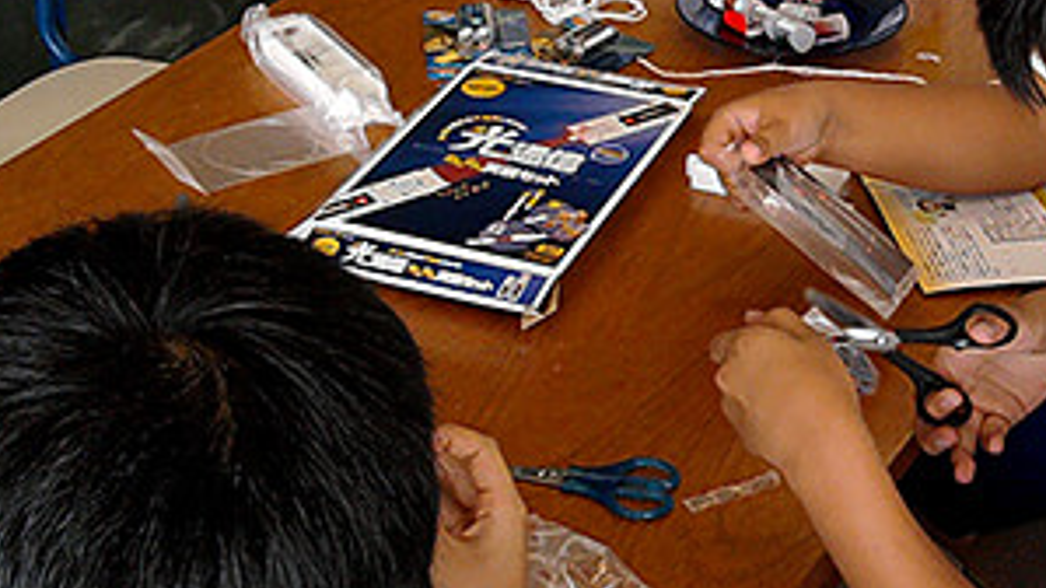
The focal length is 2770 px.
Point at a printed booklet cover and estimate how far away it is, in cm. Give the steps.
Position in the image: (498, 180)
Edges: (334, 257), (697, 89)
Size in the image = sqrt((697 - 334)**2 + (257 - 89)**2) = 400 px
True size ~ 27.9 cm
Depth = focal length * true size / size in the image = 2770 * 27.9 / 400 = 193.2 cm
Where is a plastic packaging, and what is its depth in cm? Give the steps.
Position in the image: (299, 127)
Edges: (176, 176), (365, 57)
Size in the image = sqrt((365 - 176)**2 + (176 - 57)**2) = 223 px
True size ~ 16.3 cm
Depth = focal length * true size / size in the image = 2770 * 16.3 / 223 = 202.5 cm
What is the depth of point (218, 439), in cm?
131.3
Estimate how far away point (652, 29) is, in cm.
217.3
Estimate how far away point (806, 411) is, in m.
1.67
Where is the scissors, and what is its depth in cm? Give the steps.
Position in the image: (890, 341)
Edges: (806, 320), (1012, 341)
Size in the image = sqrt((1012 - 806)**2 + (341 - 320)**2) = 207 px
True size ~ 13.5 cm
Depth = focal length * true size / size in the image = 2770 * 13.5 / 207 = 180.7 cm
